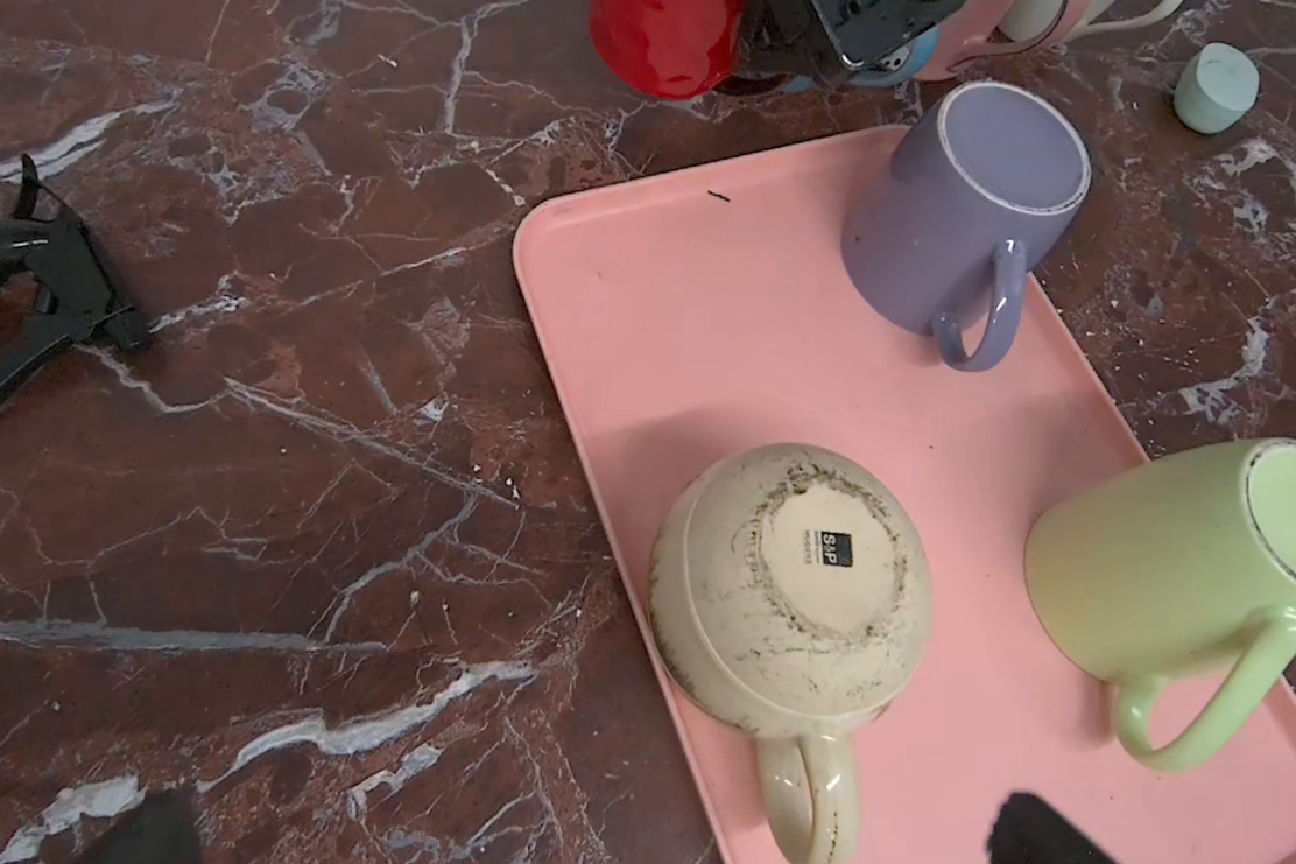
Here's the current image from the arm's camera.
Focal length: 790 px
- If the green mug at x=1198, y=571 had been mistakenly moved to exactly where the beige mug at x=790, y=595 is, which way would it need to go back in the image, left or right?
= right
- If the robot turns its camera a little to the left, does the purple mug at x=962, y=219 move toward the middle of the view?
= no
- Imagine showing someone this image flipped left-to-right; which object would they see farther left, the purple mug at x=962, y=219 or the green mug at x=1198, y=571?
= the green mug
